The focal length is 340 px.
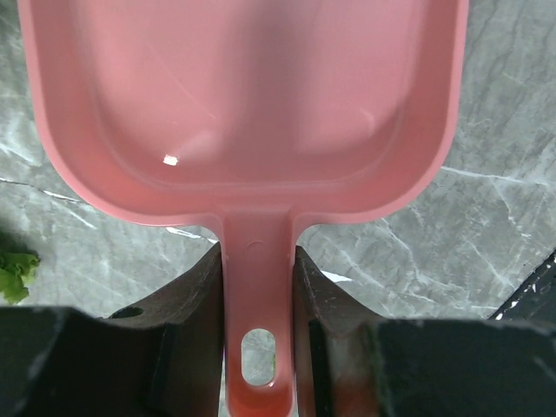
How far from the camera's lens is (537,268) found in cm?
20.3

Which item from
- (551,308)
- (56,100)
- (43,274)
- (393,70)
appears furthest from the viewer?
(551,308)

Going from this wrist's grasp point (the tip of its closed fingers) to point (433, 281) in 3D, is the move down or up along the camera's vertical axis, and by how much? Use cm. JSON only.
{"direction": "down", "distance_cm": 2.6}

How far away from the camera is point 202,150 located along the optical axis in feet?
0.450

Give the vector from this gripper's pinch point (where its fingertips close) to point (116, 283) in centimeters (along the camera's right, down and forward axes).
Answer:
(-8.9, 2.5, 5.0)

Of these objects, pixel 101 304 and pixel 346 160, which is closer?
pixel 346 160

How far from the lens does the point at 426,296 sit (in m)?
0.212

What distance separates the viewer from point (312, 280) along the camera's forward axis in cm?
10.1

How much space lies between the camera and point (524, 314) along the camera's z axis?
0.220 meters

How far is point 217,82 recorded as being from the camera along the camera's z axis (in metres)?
0.131

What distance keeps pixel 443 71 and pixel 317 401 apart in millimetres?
109

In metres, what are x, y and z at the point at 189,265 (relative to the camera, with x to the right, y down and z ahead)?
(-0.050, 0.031, 0.195)

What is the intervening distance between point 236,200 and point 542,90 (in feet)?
0.475

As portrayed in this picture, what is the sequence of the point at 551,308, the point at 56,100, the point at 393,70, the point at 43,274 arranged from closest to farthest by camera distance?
the point at 56,100 < the point at 393,70 < the point at 43,274 < the point at 551,308

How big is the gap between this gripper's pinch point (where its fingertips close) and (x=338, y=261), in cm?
6.3

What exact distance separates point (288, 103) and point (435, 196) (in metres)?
0.095

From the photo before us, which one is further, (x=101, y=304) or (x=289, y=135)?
(x=101, y=304)

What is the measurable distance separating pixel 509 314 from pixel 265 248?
0.639ft

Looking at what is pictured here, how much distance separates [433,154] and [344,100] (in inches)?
1.60

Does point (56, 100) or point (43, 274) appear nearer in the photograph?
point (56, 100)

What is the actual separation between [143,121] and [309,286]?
0.297 ft

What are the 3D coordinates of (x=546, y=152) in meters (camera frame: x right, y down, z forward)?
(0.133, -0.029, 0.166)

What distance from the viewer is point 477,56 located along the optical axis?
14.3 centimetres

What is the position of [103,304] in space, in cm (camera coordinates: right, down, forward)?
(-10.7, 5.8, 20.8)

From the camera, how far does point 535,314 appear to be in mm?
220

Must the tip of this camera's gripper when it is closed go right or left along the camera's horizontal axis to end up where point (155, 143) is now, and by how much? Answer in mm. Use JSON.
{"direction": "left", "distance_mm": 42}

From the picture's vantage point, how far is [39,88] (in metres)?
0.102
